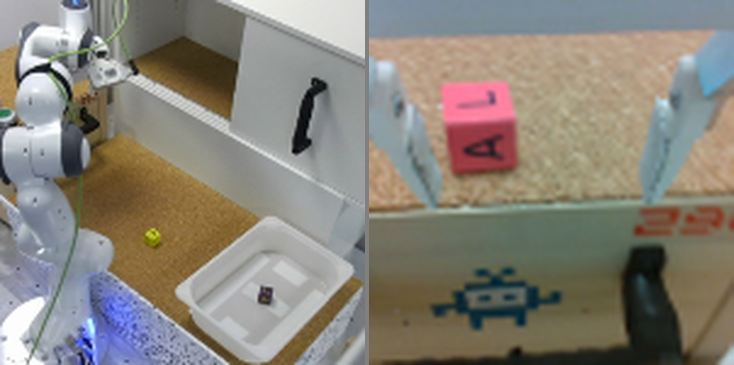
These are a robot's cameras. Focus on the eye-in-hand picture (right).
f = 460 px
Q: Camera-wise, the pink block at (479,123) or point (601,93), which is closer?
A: the pink block at (479,123)
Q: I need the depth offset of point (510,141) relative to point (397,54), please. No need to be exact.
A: -0.08 meters
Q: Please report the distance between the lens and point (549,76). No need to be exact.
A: 0.32 meters
